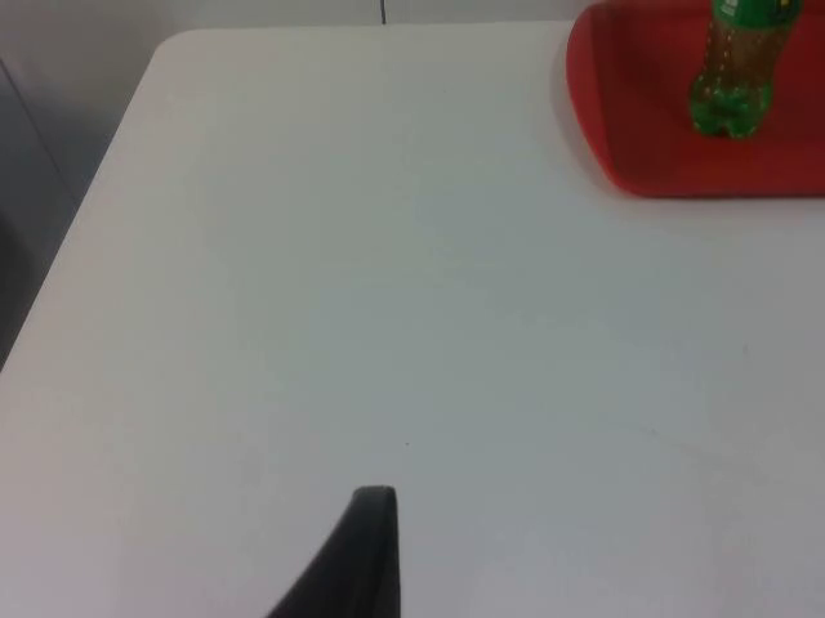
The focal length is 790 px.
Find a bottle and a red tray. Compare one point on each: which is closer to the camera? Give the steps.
Bottle: at (731, 93), depth ≈ 58.4 cm
Red tray: at (634, 52), depth ≈ 68.7 cm
Depths: 58.4 < 68.7
Closer to the camera: bottle
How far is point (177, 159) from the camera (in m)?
0.635
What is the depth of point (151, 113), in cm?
67.7
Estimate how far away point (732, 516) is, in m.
0.416
